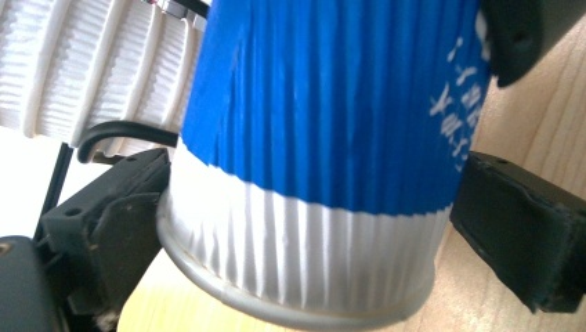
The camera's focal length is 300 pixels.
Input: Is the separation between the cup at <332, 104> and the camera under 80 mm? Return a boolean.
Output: True
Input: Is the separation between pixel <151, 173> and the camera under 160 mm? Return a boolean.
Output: True
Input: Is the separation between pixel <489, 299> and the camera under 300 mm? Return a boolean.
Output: True
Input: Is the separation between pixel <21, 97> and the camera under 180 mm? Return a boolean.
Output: True
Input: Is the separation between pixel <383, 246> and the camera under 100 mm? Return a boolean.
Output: True
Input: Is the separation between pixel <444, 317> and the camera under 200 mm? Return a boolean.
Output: True
